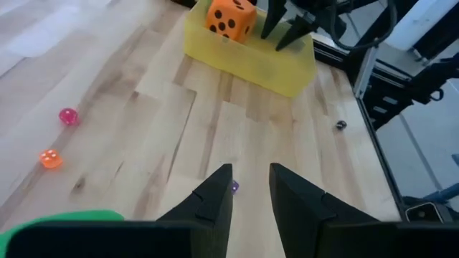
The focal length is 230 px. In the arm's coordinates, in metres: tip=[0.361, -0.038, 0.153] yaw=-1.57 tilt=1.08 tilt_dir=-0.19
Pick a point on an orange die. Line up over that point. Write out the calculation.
Orange die: pixel (50, 158)
Spot straight below the gripper: (185, 253)
Error right in the picture: about -0.151 m
Error up in the picture: about 0.074 m
Picture right, in the arm's axes = (cos(yaw), sin(yaw)) = (cos(-1.57), sin(-1.57)) = (0.001, -1.000)
Picture up, in the arm's axes = (-sin(yaw), cos(yaw)) = (1.000, 0.001)
Move = error right * picture right + error up * picture up = -0.151 * (0.001, -1.000) + 0.074 * (1.000, 0.001) = (0.074, 0.151) m
Target = tip + move = (0.361, -0.038) + (0.074, 0.151) = (0.435, 0.113) m
Distance to move = sqrt(0.074^2 + 0.151^2) = 0.168 m
Lined up to begin with (within 0.02 m)? 0.168 >= 0.02, so no
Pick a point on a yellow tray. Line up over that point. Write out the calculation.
Yellow tray: pixel (282, 70)
Spot straight below the gripper: (185, 253)
Error right in the picture: about 0.129 m
Error up in the picture: about 0.297 m
Picture right, in the arm's axes = (cos(yaw), sin(yaw)) = (cos(-1.57), sin(-1.57)) = (0.001, -1.000)
Picture up, in the arm's axes = (-sin(yaw), cos(yaw)) = (1.000, 0.001)
Move = error right * picture right + error up * picture up = 0.129 * (0.001, -1.000) + 0.297 * (1.000, 0.001) = (0.297, -0.129) m
Target = tip + move = (0.361, -0.038) + (0.297, -0.129) = (0.658, -0.167) m
Distance to move = sqrt(0.297^2 + (-0.129)^2) = 0.324 m
Lined up to begin with (within 0.02 m)? 0.324 >= 0.02, so no
